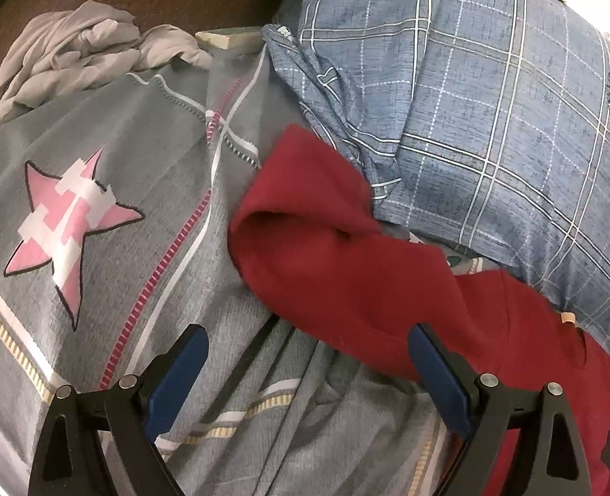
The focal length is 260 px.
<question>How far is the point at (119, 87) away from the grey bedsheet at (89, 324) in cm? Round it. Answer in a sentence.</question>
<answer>It comes to 19 centimetres.</answer>
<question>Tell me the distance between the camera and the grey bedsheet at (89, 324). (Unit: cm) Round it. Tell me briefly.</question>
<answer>Estimated at 9 centimetres.</answer>
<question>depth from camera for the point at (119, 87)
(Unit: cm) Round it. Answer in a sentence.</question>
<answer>The point at (119, 87) sits about 16 centimetres away.</answer>
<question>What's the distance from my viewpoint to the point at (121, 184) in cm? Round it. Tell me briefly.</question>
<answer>Depth: 13 centimetres.</answer>
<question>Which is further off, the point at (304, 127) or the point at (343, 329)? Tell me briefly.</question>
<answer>Probably the point at (304, 127).</answer>
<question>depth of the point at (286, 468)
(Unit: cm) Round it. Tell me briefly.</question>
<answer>Looks like 11 centimetres.</answer>
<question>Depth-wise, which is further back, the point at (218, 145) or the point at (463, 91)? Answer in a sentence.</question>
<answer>The point at (463, 91) is further away.</answer>
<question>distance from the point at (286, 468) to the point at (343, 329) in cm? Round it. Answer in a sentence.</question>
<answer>I'd say 9 centimetres.</answer>
